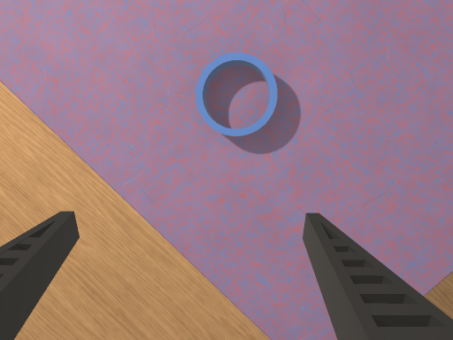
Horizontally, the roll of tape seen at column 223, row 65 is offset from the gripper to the right.
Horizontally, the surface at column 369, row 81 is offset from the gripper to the right.
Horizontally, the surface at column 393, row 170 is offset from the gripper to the right.
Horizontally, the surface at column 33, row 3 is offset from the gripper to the left.
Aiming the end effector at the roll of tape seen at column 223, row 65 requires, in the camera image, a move up.
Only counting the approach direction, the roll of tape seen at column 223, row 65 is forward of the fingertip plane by 29.0 cm.
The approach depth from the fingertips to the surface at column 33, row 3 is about 35.9 cm.
